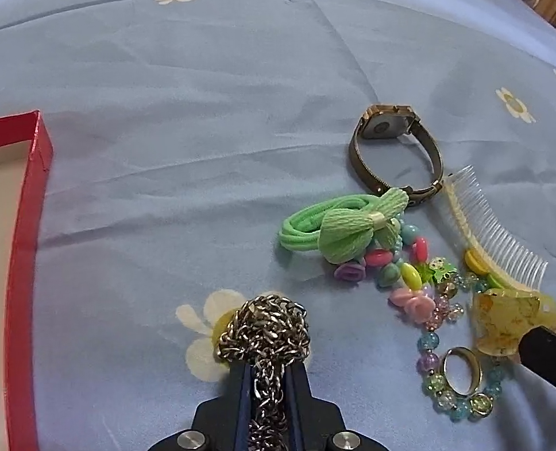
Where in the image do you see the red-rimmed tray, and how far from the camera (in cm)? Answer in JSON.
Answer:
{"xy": [24, 261], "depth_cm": 10.9}

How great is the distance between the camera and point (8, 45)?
19.9 centimetres

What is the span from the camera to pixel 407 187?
0.172m

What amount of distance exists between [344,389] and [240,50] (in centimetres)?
21.2

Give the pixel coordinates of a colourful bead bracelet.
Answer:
(404, 272)

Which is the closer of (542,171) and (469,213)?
(469,213)

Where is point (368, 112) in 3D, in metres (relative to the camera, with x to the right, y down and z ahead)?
(0.049, -0.063, 0.184)

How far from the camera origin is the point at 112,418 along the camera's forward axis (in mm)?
98

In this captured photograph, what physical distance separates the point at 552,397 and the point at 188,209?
20.6 cm

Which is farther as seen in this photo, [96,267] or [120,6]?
[120,6]

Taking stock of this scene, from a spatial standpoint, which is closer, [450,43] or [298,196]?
[298,196]

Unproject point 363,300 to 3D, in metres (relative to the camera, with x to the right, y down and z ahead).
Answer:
(0.035, 0.030, 0.140)

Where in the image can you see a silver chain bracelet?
(268,330)

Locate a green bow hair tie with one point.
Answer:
[340,226]

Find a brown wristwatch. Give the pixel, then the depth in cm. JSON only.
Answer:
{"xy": [391, 147], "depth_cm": 19.7}

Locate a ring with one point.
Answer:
(461,370)

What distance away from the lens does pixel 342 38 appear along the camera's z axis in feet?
0.832

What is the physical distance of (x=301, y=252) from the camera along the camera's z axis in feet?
0.482

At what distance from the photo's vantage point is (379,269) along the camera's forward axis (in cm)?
14.8

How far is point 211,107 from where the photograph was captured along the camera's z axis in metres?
0.184

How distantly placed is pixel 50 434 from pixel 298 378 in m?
0.091

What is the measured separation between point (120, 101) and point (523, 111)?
34.8 cm

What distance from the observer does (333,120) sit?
0.196 m
